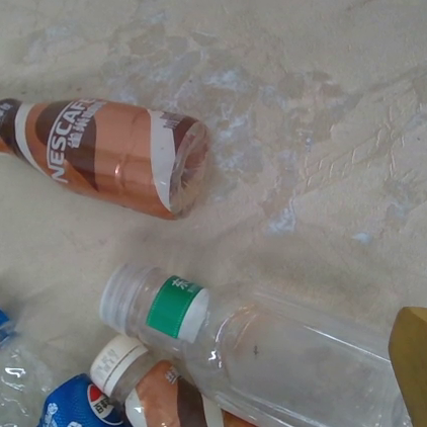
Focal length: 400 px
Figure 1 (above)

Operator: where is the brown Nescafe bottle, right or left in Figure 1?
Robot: left
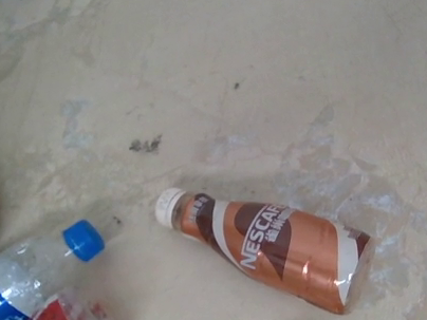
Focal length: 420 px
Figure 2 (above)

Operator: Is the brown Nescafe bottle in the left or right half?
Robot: right
